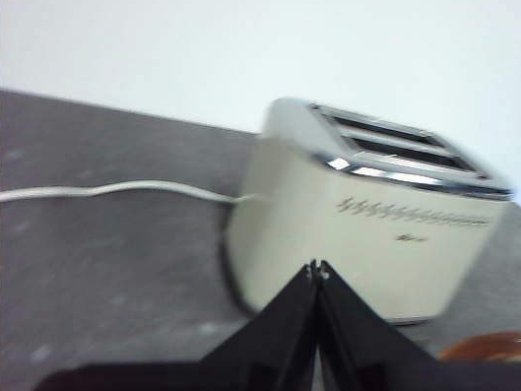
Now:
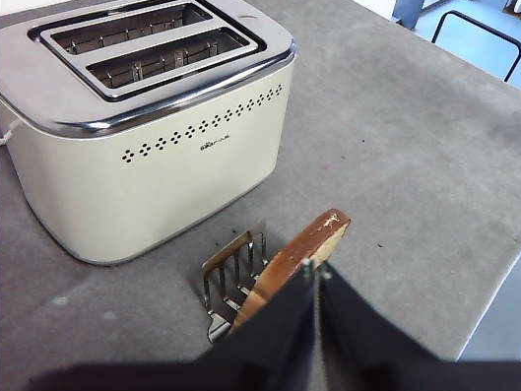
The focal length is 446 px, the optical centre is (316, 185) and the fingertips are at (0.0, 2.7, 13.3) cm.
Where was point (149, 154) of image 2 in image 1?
[358, 214]
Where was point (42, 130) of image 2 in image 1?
[295, 155]
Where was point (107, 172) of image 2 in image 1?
[320, 212]
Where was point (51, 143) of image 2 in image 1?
[295, 167]
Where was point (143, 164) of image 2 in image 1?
[349, 222]
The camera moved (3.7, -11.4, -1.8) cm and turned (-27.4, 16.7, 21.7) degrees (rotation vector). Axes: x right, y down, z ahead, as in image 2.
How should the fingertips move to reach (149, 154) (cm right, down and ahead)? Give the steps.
In image 1: (358, 214)
Lens distortion: small
Corrected for the turn = (358, 214) rotated by (27.4, -16.7, -21.7) degrees = (190, -1)
Disparity in y = -1 - 154 = -155 px
Pixels from centre = -1 - 185 = -186 px
Depth = (focal length * move down - pixels from centre * move ahead) / disparity = (446 * (-11.4) - (-186) * (-1.8)) / (-155) = (-5084.4 - 334.8) / (-155) = -5419.2 / (-155) = 35.0 cm
Right of the camera = (x - centre x) * depth / focal length = (149 - 316) * 35.0 / 446 = -13.1 cm
Down from the camera = (y - centre y) * depth / focal length = (154 - 185) * 35.0 / 446 = -2.4 cm
Offset = (right, down, depth) - fingertips = (-13.1, -2.4, 35.0) - (0.0, 2.7, 13.3) = (-13.1, -5.1, 21.7) cm
Would the fingertips close on that exact spot? no
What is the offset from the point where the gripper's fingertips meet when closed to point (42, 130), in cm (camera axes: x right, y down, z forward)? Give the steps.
In image 1: (295, 155)
Lens distortion: small
Corrected for the turn = (295, 155) rotated by (27.4, -16.7, -21.7) degrees = (85, -50)
Disparity in y = -50 - 130 = -180 px
Pixels from centre = -50 - 185 = -235 px
Depth = (focal length * move down - pixels from centre * move ahead) / disparity = (446 * (-11.4) - (-235) * (-1.8)) / (-180) = (-5084.4 - 423) / (-180) = -5507.4 / (-180) = 30.6 cm
Right of the camera ~ -18.6 cm
Down from the camera ~ -3.8 cm
Offset = (right, down, depth) - fingertips = (-18.6, -3.8, 30.6) - (0.0, 2.7, 13.3) = (-18.6, -6.5, 17.3) cm
Would the fingertips close on that exact spot? no
